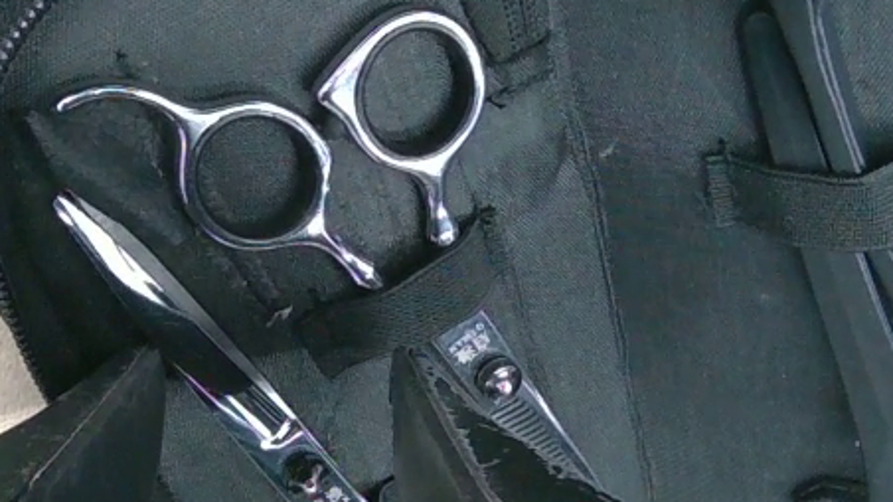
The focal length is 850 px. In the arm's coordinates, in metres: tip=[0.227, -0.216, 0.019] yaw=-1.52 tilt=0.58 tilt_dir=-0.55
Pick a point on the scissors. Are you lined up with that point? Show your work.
Scissors: pixel (200, 121)
Spot straight below the gripper: (267, 349)
Offset right in the picture ~ -0.011 m
Offset up in the picture ~ 0.045 m
Picture right, in the arm's axes = (cos(yaw), sin(yaw)) = (cos(-1.52), sin(-1.52)) = (0.051, -0.999)
Picture up, in the arm's axes = (-sin(yaw), cos(yaw)) = (0.999, 0.051)
Move = offset right * picture right + offset up * picture up = -0.011 * (0.051, -0.999) + 0.045 * (0.999, 0.051) = (0.044, 0.013) m
Target = tip + move = (0.227, -0.216) + (0.044, 0.013) = (0.271, -0.203) m
Distance to move = sqrt(0.044**2 + 0.013**2) = 0.046 m
Lined up (within 0.02 m)? 0.046 >= 0.02, so no
